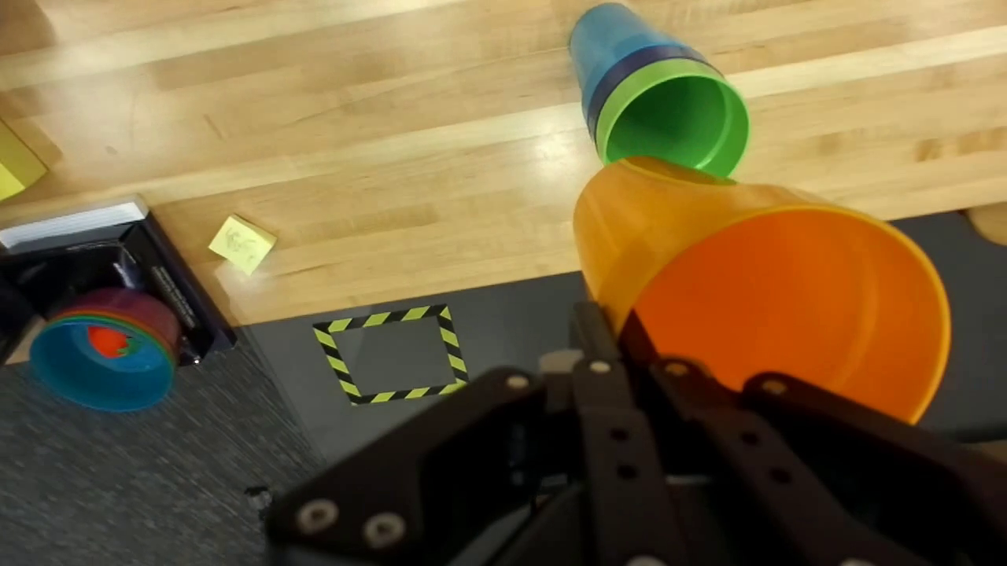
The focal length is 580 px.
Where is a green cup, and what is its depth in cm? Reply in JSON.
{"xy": [690, 119], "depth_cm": 38.6}
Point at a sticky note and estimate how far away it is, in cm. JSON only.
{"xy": [242, 242], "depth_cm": 59.4}
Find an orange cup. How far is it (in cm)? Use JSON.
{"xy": [771, 281], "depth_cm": 21.7}
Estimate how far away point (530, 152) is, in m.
0.57
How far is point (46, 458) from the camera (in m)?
2.16
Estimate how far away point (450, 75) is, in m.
0.52
